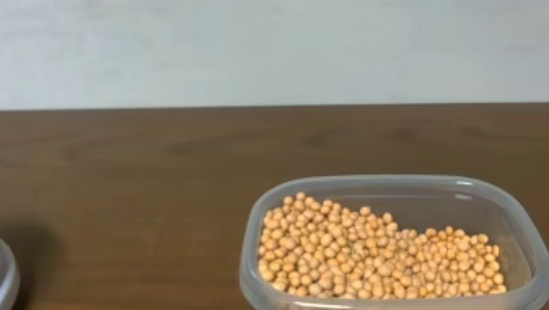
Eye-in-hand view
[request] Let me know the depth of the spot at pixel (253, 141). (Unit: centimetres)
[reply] Somewhere near 55.1cm.
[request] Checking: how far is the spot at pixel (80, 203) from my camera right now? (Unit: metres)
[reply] 0.465m or so.
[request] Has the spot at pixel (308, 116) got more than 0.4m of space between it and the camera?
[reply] Yes.
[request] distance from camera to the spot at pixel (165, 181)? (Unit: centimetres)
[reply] Close to 48.7cm.
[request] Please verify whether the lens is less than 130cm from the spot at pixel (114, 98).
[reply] Yes.
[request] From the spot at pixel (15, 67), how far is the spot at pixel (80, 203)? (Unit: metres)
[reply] They're about 0.241m apart.
